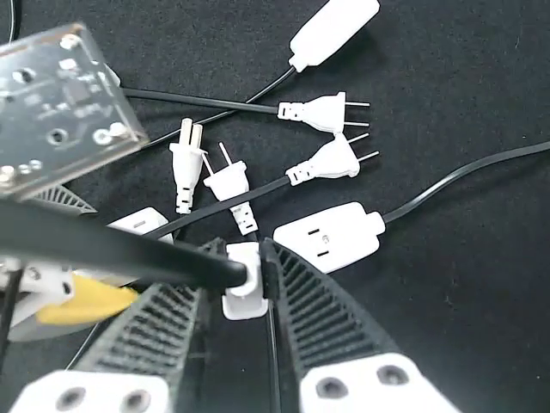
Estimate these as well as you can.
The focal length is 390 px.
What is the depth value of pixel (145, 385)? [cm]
Approximately 7.3 cm.
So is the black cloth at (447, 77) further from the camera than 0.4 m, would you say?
No.
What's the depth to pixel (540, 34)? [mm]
Approximately 237 mm.
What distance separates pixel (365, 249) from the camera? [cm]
Approximately 19.6 cm.
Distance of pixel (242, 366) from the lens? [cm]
Approximately 20.4 cm.
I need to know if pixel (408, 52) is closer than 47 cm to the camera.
Yes.
